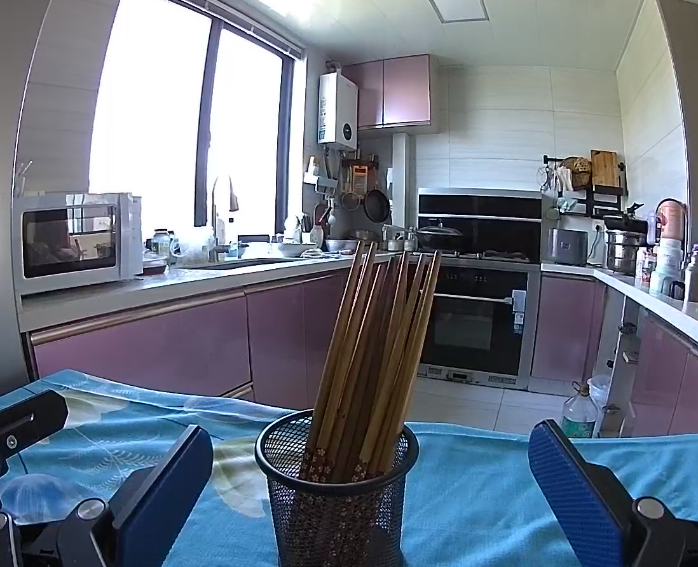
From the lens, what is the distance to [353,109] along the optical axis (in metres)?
2.715

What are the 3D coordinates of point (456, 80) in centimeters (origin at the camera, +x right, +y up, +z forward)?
(81.4, 161.0, 268.1)

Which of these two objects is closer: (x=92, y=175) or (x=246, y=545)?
(x=246, y=545)

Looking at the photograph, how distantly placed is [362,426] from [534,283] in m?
2.145

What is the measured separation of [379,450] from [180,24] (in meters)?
2.155

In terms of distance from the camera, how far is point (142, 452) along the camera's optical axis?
0.321 m

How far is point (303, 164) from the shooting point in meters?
2.488

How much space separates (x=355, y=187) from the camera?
2906 mm

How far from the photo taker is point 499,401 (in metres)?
2.059

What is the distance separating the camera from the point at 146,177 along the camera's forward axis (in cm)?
156.0

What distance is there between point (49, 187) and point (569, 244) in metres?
2.573

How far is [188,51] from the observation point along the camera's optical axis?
1.642m

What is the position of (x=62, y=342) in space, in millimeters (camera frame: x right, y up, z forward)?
(-617, -109, 665)

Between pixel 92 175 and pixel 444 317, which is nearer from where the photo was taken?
pixel 92 175

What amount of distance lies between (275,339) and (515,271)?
1.466 m

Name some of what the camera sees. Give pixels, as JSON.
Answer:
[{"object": "black mesh cup", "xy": [338, 522]}]

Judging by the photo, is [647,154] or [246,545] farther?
[647,154]

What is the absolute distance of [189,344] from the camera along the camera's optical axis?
3.358ft
